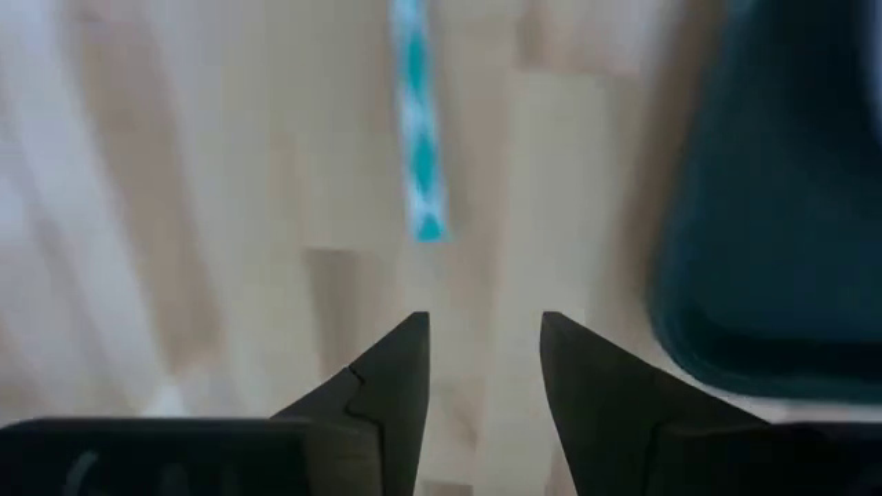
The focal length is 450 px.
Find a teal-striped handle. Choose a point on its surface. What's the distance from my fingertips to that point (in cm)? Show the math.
Where the fingertips would meet: at (485, 327), depth ≈ 10.9 cm
Teal-striped handle: at (418, 124), depth ≈ 16.9 cm
Forward = object depth - fingertip depth = 16.9 - 10.9 = 6.0 cm
Right of the fingertips ≈ -1.9 cm
Down from the fingertips ≈ -6.6 cm
Distance = √(forward² + right² + down²) = √(6.0² + (-1.9)² + (-6.6)²) = 9.1 cm
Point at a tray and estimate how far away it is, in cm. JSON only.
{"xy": [772, 236], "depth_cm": 17.9}
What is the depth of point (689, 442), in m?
0.052
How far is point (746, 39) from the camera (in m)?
0.143
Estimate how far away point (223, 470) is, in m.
0.036
